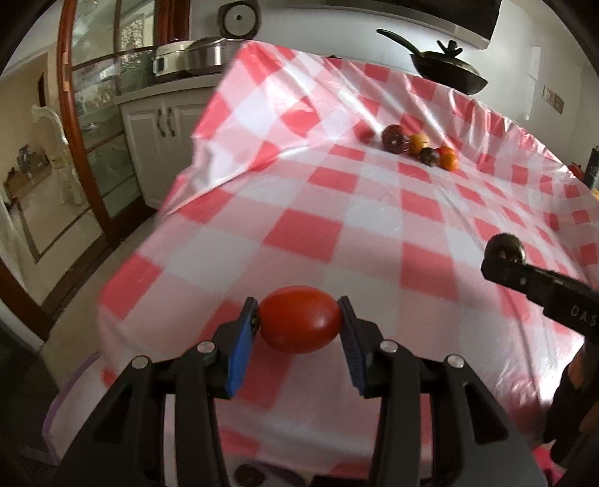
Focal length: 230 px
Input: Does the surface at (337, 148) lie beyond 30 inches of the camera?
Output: No
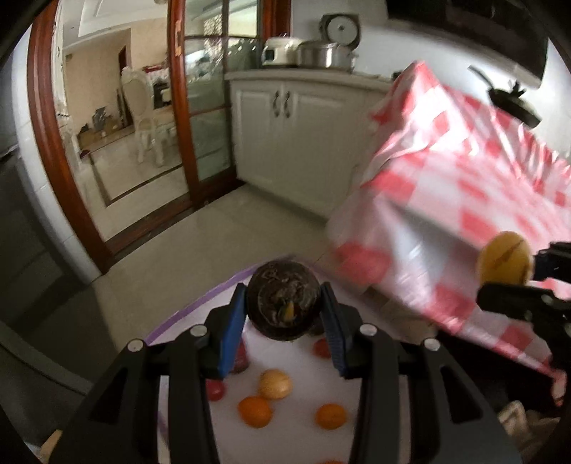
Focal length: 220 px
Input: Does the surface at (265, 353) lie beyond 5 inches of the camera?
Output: Yes
